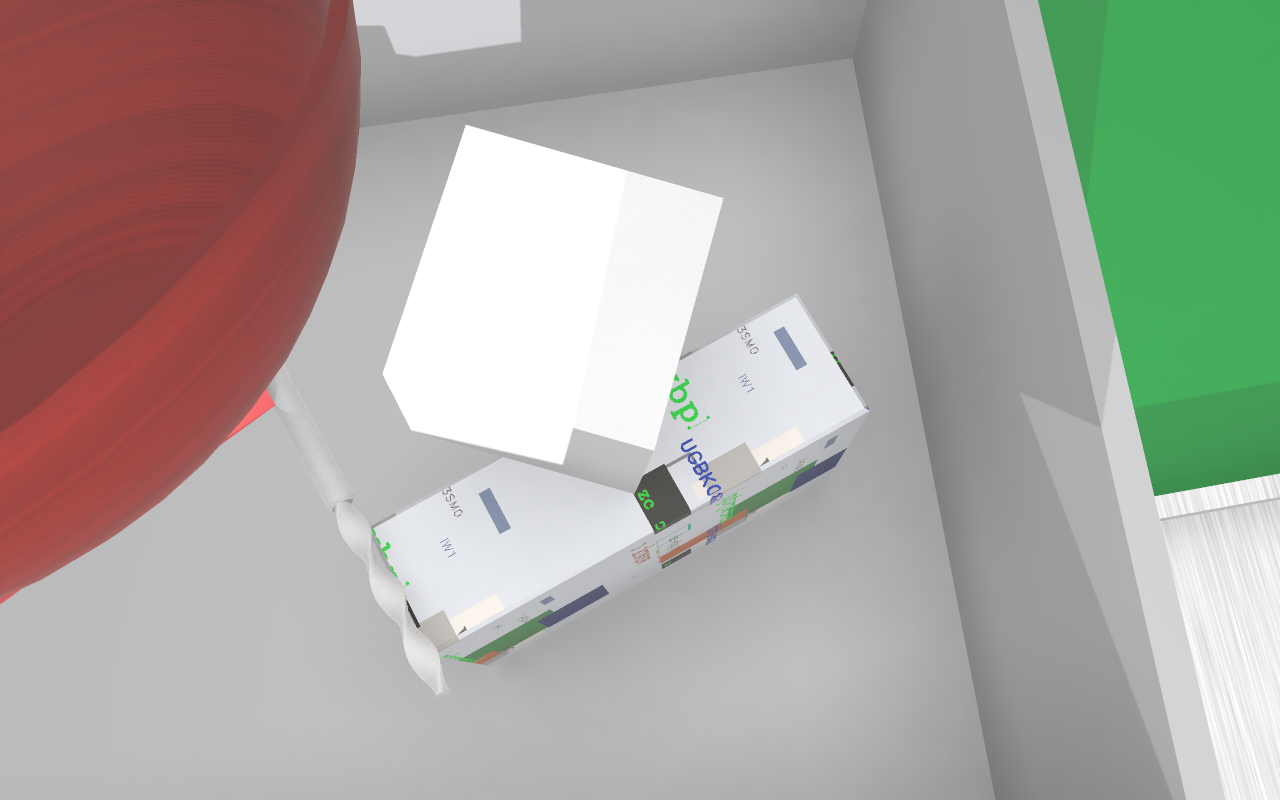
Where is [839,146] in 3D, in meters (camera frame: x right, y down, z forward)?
(0.051, -0.065, 0.320)

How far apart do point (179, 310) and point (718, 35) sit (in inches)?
7.84

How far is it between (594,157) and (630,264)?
0.135m

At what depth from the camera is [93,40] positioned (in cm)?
23.0

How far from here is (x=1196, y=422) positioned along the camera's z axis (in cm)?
30.3

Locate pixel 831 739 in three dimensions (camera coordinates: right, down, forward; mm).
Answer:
(44, 78, 286)

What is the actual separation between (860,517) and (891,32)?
0.112 meters

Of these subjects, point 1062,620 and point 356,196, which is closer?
point 1062,620

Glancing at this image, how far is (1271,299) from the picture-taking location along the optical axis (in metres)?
0.309

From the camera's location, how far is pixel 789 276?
312mm

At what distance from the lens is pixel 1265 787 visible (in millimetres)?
280

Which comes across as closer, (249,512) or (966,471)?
(966,471)

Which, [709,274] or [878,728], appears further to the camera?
[709,274]

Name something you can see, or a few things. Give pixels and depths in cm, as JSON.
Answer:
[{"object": "box", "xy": [602, 541], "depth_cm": 22.7}]

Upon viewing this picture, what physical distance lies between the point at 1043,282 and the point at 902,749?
131 mm

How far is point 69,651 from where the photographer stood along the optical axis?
298mm

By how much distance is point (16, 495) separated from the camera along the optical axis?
135 mm

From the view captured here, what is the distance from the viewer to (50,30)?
230 mm
